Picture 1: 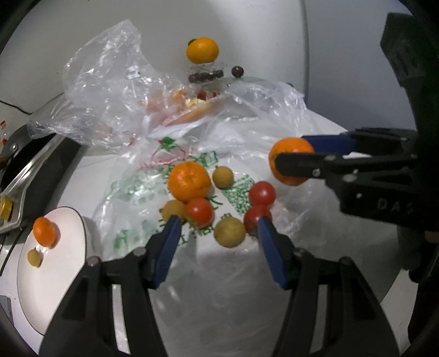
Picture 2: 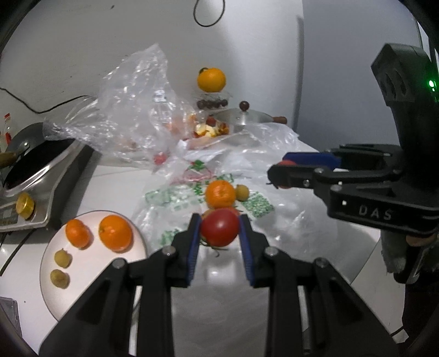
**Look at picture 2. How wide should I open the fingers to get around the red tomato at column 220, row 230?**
~1.1 inches

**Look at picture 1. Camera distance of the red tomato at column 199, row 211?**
~5.7 inches

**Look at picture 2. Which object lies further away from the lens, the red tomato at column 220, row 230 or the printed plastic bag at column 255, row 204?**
the printed plastic bag

